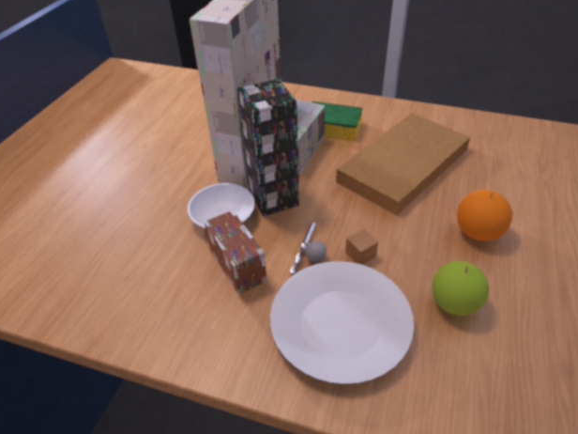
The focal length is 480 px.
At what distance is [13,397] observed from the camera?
1.142 metres

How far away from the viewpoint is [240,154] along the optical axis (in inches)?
30.85

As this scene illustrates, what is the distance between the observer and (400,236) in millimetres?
751

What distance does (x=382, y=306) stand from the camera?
0.649 meters

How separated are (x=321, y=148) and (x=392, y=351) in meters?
0.449

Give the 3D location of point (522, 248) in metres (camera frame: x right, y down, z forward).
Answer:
(0.355, 0.048, 0.726)

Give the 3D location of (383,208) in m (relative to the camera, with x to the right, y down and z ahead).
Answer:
(0.157, -0.015, 0.796)

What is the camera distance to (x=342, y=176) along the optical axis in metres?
0.827

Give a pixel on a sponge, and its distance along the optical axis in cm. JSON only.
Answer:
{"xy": [342, 120], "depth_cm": 92.2}

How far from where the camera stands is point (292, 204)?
0.799m

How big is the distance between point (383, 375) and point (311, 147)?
44.2cm

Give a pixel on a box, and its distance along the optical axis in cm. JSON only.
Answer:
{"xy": [232, 65], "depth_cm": 67.5}

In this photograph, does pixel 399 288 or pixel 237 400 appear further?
pixel 399 288

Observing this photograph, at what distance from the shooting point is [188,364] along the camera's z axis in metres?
0.605

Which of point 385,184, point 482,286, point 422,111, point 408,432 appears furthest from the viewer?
point 422,111

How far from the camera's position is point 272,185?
29.67 inches

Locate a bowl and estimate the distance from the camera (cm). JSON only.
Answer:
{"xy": [220, 202], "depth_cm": 81.1}

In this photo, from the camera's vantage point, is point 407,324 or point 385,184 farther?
point 385,184

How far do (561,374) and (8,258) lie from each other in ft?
2.591

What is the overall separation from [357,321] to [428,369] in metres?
0.105
